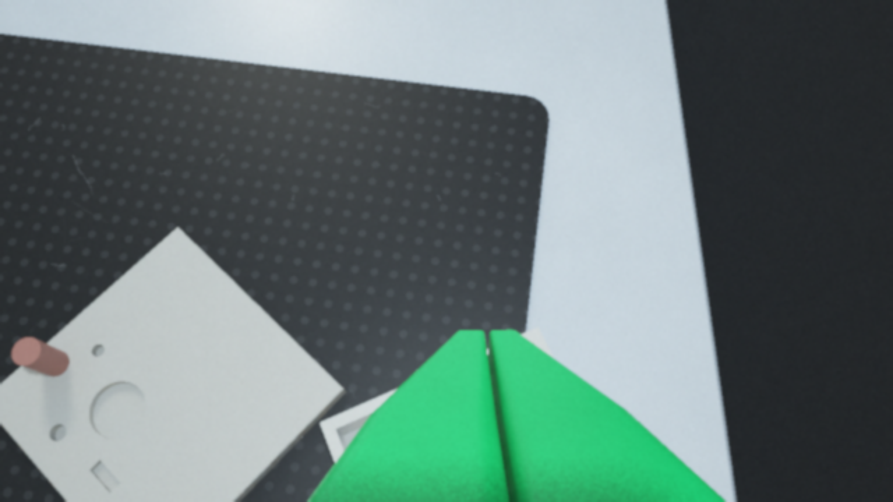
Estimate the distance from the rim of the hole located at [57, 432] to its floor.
6 millimeters

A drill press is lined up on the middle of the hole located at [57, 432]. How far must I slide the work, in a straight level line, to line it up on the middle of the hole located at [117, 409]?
28 millimeters

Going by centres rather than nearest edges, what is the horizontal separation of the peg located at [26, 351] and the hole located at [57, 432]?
33 millimeters

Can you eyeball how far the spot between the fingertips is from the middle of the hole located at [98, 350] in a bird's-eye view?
185 millimeters

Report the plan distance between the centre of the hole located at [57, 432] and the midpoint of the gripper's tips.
191 millimeters

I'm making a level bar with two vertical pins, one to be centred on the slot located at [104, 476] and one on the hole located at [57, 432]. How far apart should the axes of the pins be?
32 millimeters

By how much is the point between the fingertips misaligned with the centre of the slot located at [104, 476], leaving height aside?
166 millimeters

